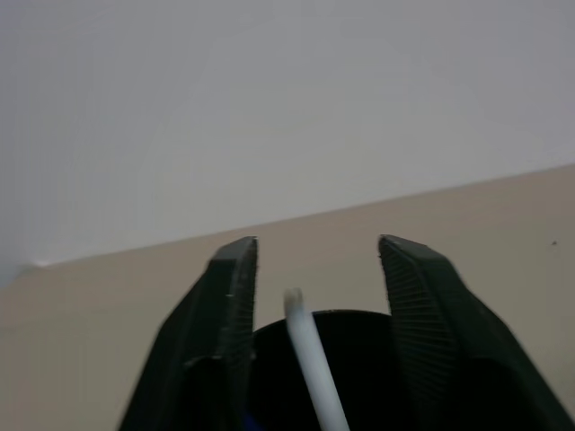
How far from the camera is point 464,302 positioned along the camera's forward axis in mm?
64

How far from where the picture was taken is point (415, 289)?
7.3 cm

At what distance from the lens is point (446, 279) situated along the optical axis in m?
0.069

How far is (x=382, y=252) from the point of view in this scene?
10.0cm

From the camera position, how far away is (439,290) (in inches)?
2.64
